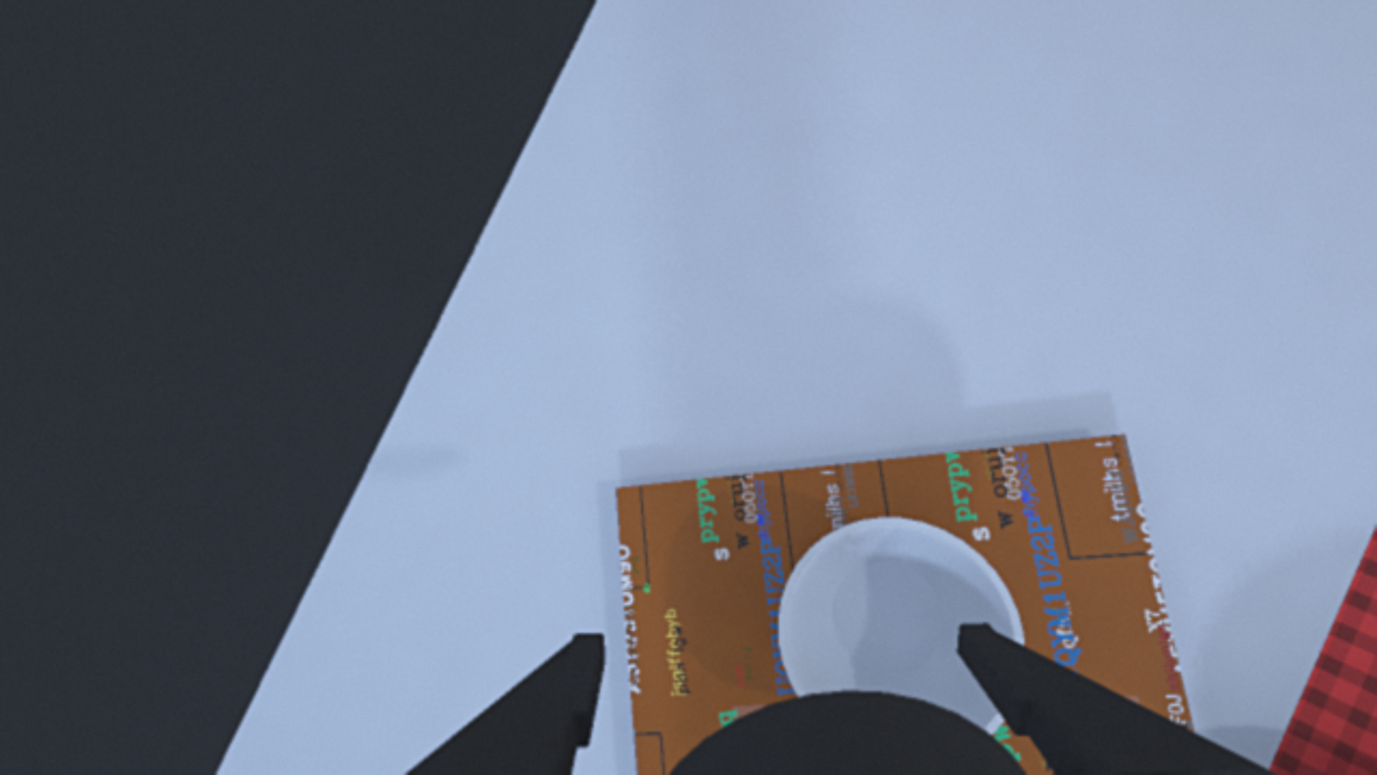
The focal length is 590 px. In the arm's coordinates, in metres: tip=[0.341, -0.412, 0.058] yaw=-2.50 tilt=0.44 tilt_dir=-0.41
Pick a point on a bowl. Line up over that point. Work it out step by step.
Bowl: at (891, 614)
Going straight down, the gripper lands at: (801, 572)
Gap right in the image ~ 0.036 m
Gap up in the image ~ -0.023 m
Image right, in the arm's axes = (cos(yaw), sin(yaw)) = (cos(-2.50), sin(-2.50)) = (-0.801, -0.598)
Image up, in the arm's axes = (-sin(yaw), cos(yaw)) = (0.598, -0.801)
Move = gap right * image right + gap up * image up = 0.036 * (-0.801, -0.598) + (-0.023) * (0.598, -0.801) = (-0.043, -0.003) m
Goal = tip + move = (0.341, -0.412) + (-0.043, -0.003) = (0.298, -0.415) m
Distance to move = sqrt((-0.043)**2 + (-0.003)**2) = 0.043 m
Lined up before moving (within 0.02 m)? 0.043 >= 0.02, so no
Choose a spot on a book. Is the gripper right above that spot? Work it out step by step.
Book: at (997, 500)
Going straight down, the gripper lands at: (801, 572)
Gap right in the image ~ 0.085 m
Gap up in the image ~ 0.025 m
Image right, in the arm's axes = (cos(yaw), sin(yaw)) = (cos(-2.50), sin(-2.50)) = (-0.801, -0.598)
Image up, in the arm's axes = (-sin(yaw), cos(yaw)) = (0.598, -0.801)
Move = gap right * image right + gap up * image up = 0.085 * (-0.801, -0.598) + 0.025 * (0.598, -0.801) = (-0.053, -0.071) m
Goal = tip + move = (0.341, -0.412) + (-0.053, -0.071) = (0.288, -0.483) m
Distance to move = sqrt((-0.053)**2 + (-0.071)**2) = 0.089 m
Lined up (within 0.02 m)? 0.089 >= 0.02, so no
